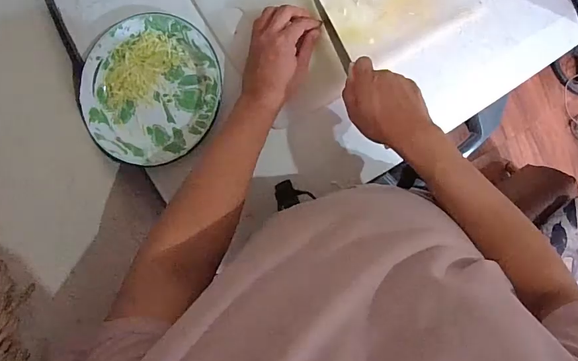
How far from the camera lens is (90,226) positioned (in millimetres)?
431

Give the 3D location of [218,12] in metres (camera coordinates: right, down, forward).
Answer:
(-0.105, -0.242, 0.548)

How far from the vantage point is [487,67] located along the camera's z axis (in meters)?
0.583

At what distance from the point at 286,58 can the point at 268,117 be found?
3.08 inches

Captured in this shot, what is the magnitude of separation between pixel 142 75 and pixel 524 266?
0.545m

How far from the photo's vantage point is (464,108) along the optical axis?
1.965 ft

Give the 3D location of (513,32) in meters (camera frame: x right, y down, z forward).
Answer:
(0.375, -0.247, 0.570)

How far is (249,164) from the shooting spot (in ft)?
1.587

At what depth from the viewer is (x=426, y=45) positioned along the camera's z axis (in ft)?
1.859

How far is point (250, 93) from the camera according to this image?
50.7cm

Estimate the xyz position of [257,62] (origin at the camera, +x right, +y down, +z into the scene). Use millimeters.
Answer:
(-42, -151, 504)

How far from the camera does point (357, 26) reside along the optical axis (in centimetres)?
55.2

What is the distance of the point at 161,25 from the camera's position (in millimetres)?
522

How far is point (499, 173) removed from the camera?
1.444 m

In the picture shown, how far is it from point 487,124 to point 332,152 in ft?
0.893
